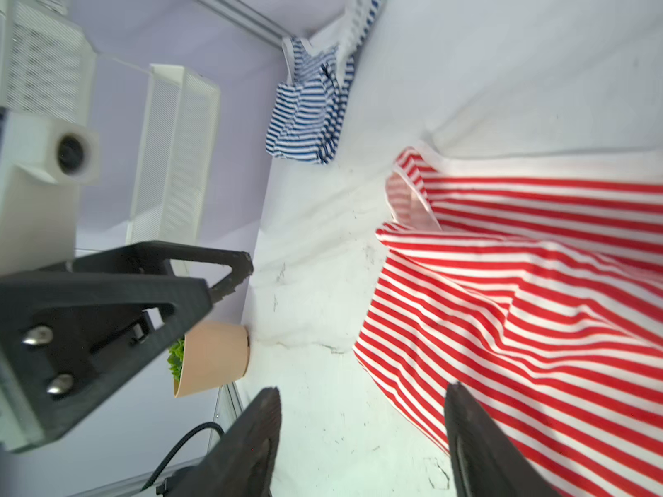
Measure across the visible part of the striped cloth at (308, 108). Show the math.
Physical span: about 18.7 cm
Opposite edges: (298, 160), (321, 51)
Apparent span = sqrt((321 - 298)^2 + (160 - 51)^2) = 111 px
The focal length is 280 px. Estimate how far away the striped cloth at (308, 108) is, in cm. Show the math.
Distance from the camera = focal length * physical span / apparent span = 280 * 18.7 / 111 = 47.2 cm
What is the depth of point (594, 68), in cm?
17.0
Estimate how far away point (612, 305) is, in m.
0.125
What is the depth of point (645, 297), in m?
0.120
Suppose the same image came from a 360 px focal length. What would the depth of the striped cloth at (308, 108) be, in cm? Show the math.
Distance from the camera = focal length * physical span / apparent span = 360 * 18.7 / 111 = 60.6 cm
